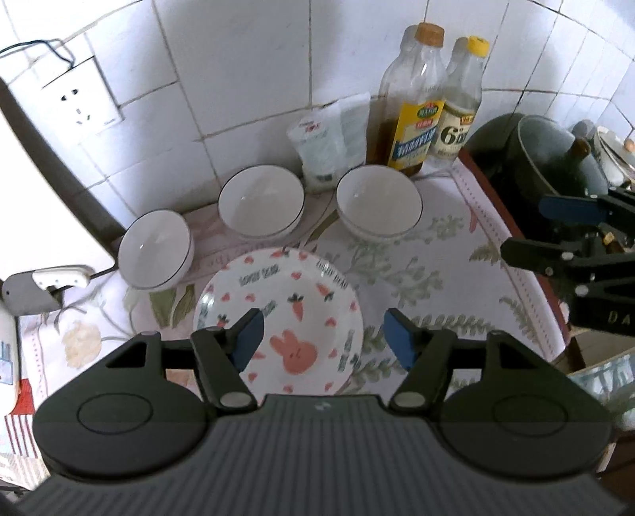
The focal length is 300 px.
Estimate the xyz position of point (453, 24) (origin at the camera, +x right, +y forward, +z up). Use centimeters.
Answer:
(17.3, 29.1, 30.8)

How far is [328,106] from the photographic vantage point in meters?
0.358

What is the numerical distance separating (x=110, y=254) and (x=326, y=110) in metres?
0.377

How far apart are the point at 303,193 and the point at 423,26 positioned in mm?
270

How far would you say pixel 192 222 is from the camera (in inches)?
17.24

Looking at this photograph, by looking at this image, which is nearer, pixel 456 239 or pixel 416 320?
pixel 416 320

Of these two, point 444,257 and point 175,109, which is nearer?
point 175,109

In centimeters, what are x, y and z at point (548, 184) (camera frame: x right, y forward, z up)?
(35.1, 36.7, 10.5)

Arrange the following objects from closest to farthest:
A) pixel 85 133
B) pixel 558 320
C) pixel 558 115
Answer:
pixel 85 133, pixel 558 320, pixel 558 115

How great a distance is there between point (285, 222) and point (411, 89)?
0.243 meters

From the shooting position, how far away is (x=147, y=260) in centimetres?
37.3

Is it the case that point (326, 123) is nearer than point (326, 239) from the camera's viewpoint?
Yes

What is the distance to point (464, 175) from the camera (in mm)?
494

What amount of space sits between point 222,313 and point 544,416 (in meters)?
0.353

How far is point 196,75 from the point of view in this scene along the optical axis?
0.879ft

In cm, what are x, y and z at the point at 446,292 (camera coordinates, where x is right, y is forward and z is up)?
(17.0, 39.5, -5.8)

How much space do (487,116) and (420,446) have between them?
24.21 inches

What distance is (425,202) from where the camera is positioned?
0.463 meters

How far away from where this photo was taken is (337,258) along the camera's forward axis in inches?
16.35

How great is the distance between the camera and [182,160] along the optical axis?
36.6 cm

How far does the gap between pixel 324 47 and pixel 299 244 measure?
26.6 cm

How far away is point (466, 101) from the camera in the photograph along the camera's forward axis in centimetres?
37.1

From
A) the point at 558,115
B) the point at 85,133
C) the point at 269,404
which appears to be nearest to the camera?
the point at 269,404
